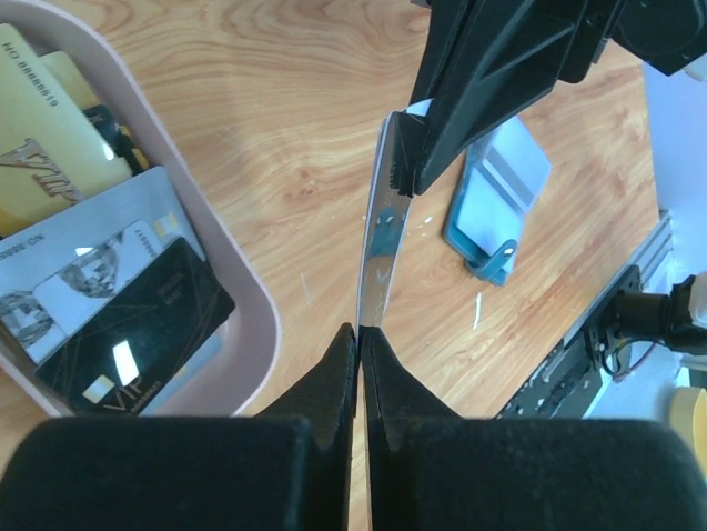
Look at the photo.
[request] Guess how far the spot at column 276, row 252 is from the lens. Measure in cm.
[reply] Approximately 29.5 centimeters.
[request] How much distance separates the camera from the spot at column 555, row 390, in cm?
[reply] Approximately 55.1 centimeters.
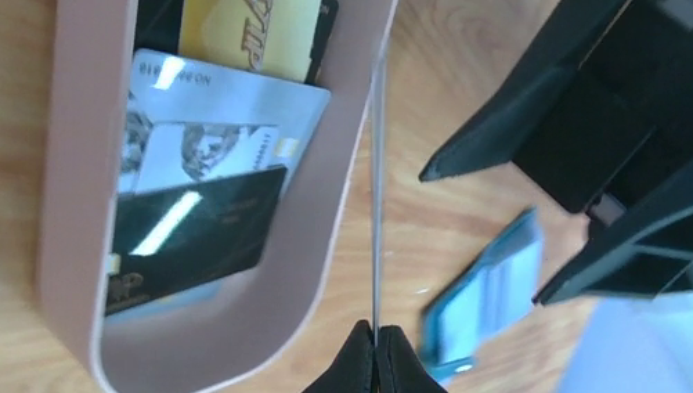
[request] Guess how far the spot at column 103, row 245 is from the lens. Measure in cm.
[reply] Approximately 16.6 centimeters.
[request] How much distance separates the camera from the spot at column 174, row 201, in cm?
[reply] Approximately 21.2 centimeters.
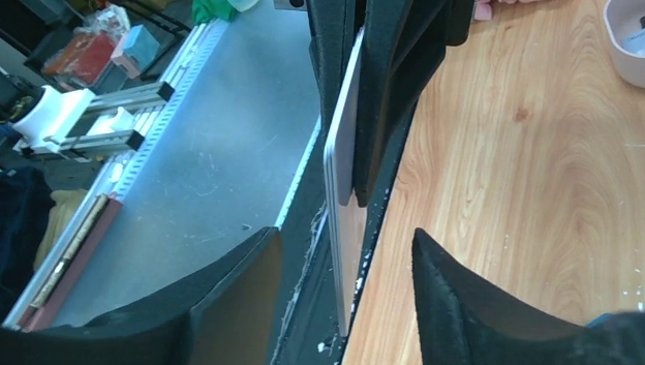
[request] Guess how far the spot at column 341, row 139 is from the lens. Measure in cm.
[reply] Approximately 11.6 centimeters.
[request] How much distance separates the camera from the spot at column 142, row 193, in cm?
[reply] Approximately 68.7 centimeters.
